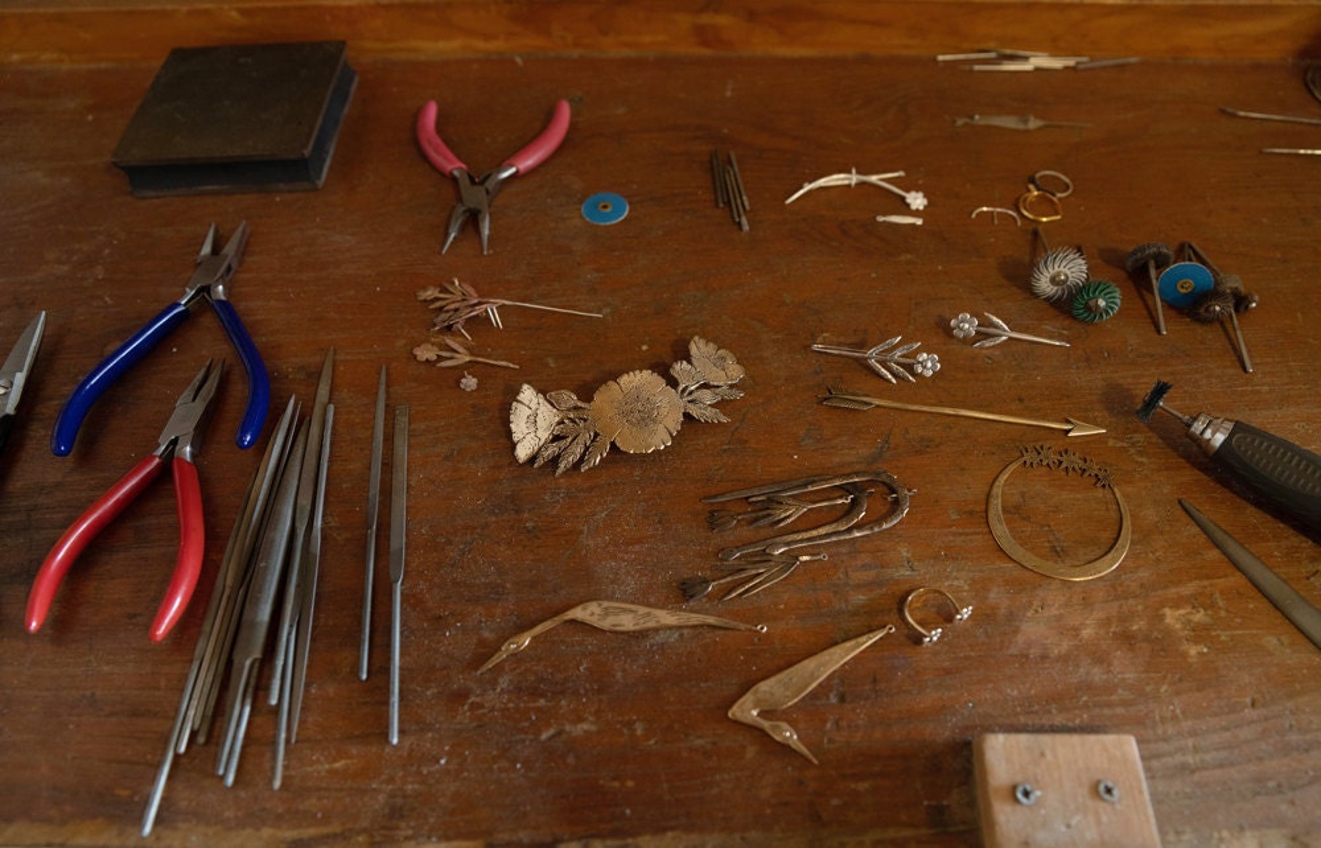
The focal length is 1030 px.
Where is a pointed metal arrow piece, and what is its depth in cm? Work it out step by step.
Location: (958, 412)
Endpoints: (823, 396), (1103, 431)
Span in the image = sqrt((1103 - 823)^2 + (431 - 396)^2) = 282 px
Actual span: about 10.8 cm
Distance = focal length * actual span / span in the image = 1030 * 10.8 / 282 = 39.4 cm
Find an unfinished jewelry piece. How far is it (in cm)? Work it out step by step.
Location: (614, 622)
Endpoints: (477, 670), (762, 625)
Span in the image = sqrt((762 - 477)^2 + (670 - 625)^2) = 289 px
Actual span: about 9.7 cm
Distance = focal length * actual span / span in the image = 1030 * 9.7 / 289 = 34.6 cm
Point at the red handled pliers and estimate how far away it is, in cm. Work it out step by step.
Location: (128, 492)
Endpoints: (33, 632), (221, 365)
Span in the image = sqrt((221 - 33)^2 + (632 - 365)^2) = 327 px
Actual span: about 11.4 cm
Distance = focal length * actual span / span in the image = 1030 * 11.4 / 327 = 35.9 cm
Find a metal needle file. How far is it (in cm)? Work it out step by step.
Location: (398, 560)
Endpoints: (392, 742), (400, 407)
Span in the image = sqrt((400 - 392)^2 + (742 - 407)^2) = 335 px
Actual span: about 11.9 cm
Distance = focal length * actual span / span in the image = 1030 * 11.9 / 335 = 36.6 cm
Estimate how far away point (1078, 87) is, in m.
0.504
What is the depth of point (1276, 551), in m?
0.363
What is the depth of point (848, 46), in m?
0.512
